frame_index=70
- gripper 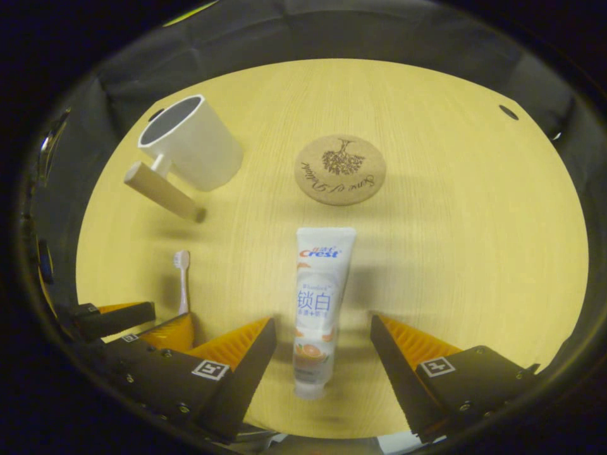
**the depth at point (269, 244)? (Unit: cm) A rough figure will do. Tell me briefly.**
Point (269, 244) is at a depth of 18 cm.

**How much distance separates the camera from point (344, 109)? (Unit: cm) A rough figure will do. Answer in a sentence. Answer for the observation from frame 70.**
The estimated depth of point (344, 109) from the camera is 23 cm.

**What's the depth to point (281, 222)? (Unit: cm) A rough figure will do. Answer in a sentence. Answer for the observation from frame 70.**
As far as I can tell, point (281, 222) is 18 cm from the camera.

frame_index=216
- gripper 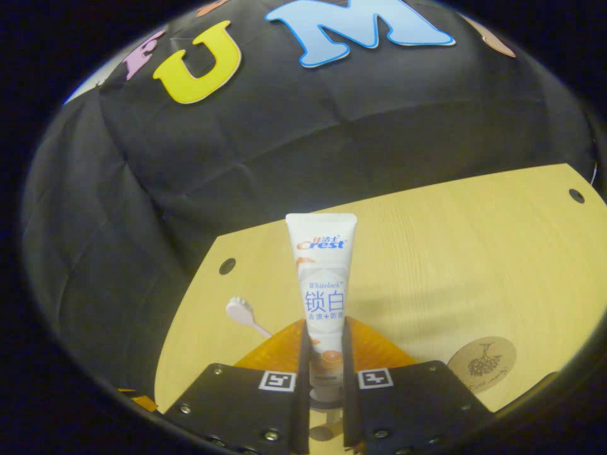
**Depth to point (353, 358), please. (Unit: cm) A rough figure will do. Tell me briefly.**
Point (353, 358) sits 8 cm from the camera.

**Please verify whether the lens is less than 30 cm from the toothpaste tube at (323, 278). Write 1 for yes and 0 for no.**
1

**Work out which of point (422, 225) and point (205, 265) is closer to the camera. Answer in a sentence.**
From the camera's viewpoint, the closer of point (422, 225) and point (205, 265) is point (422, 225).

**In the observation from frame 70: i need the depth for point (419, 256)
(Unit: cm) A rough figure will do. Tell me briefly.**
Measured from the camera, point (419, 256) is 15 cm away.

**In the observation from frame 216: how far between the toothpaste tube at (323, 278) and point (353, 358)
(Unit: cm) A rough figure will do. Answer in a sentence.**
A string stretched from the toothpaste tube at (323, 278) to point (353, 358) would measure 5 cm.

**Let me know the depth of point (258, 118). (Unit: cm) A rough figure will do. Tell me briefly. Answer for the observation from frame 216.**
The camera is separated from point (258, 118) by 49 cm.

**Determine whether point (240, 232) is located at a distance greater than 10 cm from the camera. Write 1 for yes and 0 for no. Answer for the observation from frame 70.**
1

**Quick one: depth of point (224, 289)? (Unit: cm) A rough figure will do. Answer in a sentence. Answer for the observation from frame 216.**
Seen from the camera, point (224, 289) lies at a depth of 43 cm.

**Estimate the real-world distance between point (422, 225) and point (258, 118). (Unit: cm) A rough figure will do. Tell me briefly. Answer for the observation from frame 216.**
Going straight from point (422, 225) to point (258, 118) covers 50 cm.

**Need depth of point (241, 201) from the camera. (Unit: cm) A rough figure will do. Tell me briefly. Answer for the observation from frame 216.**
The picture puts point (241, 201) at a depth of 72 cm.

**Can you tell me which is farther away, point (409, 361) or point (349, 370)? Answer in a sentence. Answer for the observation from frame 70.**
Of point (409, 361) and point (349, 370), the more distant from the viewpoint is point (349, 370).

